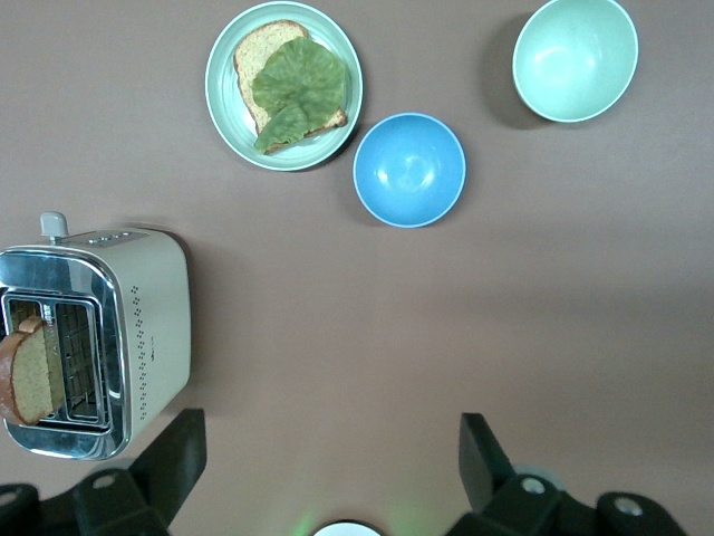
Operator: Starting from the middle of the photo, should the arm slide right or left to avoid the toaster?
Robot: right
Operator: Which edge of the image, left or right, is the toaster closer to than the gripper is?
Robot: left
